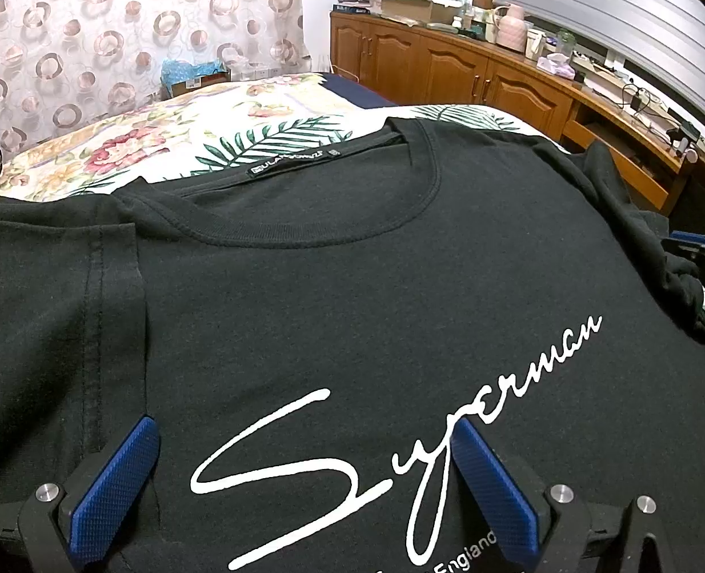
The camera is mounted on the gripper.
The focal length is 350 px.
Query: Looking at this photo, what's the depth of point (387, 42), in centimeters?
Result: 149.8 centimeters
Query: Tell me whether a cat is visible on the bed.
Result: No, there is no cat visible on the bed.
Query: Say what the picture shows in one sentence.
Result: The picture shows a black T-shirt laid out on a patterned bed in a room, seen from a gripper with blue pads.
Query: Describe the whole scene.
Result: A dark T-shirt with white script lettering is spread out on a bed covered with a floral and leaf-patterned sheet, with blue-padded gripper fingers in front of it. Behind the bed, a long wooden cabinet with assorted items on top runs along the right side. The wall at the back left has a pattern of circles.
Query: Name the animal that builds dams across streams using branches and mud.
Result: The beaver.
